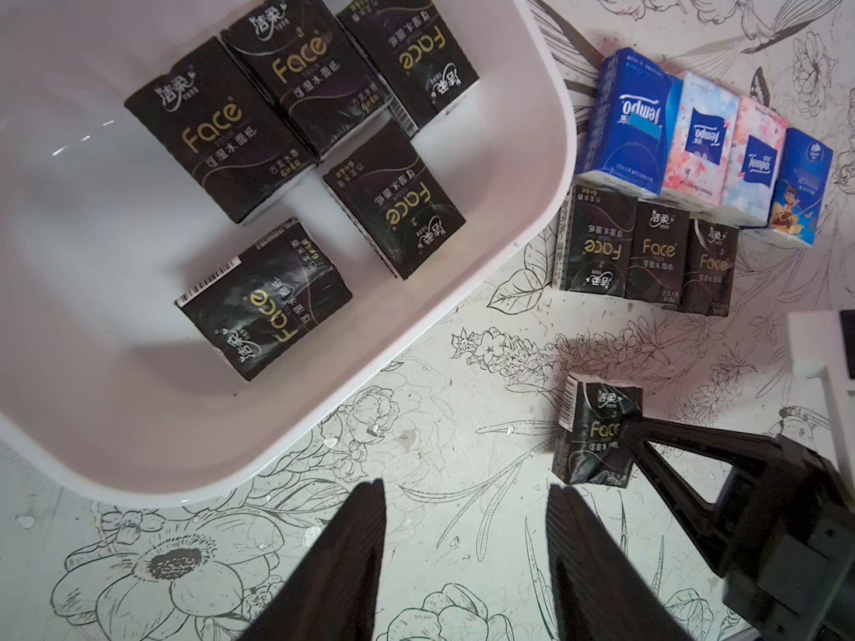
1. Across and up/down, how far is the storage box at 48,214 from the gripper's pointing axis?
left: 18.6 cm; up: 3.5 cm
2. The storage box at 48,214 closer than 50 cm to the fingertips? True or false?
true
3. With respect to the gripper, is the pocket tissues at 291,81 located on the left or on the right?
left
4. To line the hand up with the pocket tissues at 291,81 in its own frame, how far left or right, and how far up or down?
left: 8.1 cm; up: 8.4 cm
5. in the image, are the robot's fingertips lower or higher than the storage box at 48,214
lower
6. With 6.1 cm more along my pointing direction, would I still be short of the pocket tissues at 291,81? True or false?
true
